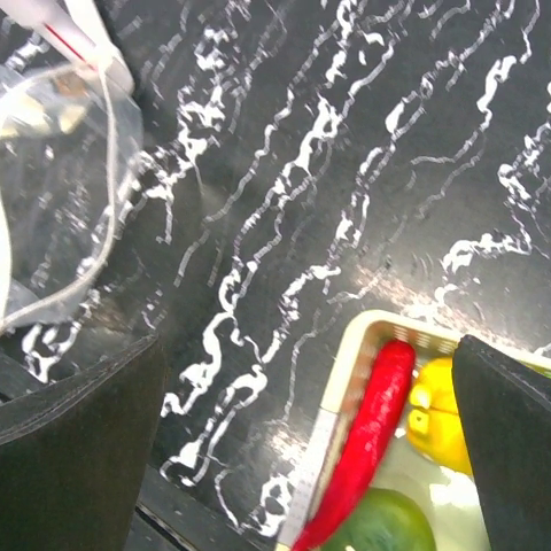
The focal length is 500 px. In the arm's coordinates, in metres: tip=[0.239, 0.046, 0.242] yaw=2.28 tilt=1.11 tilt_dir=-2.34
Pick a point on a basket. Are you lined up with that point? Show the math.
Basket: pixel (377, 326)
Where the gripper would land if lowered vertically: (362, 371)
Gap right in the picture ≈ 0.011 m
Gap up in the picture ≈ 0.026 m
Picture right, in the arm's axes = (cos(yaw), sin(yaw)) = (cos(2.28), sin(2.28)) = (-0.651, 0.759)
Picture up, in the arm's axes = (-sin(yaw), cos(yaw)) = (-0.759, -0.651)
Move = gap right × picture right + gap up × picture up = 0.011 × (-0.651, 0.759) + 0.026 × (-0.759, -0.651) = (-0.027, -0.009) m
New position = tip + move = (0.239, 0.046) + (-0.027, -0.009) = (0.212, 0.037) m
Length of the move = √((-0.027)² + (-0.009)²) = 0.028 m
Lined up (within 0.02 m)? 0.028 ≥ 0.02, so no
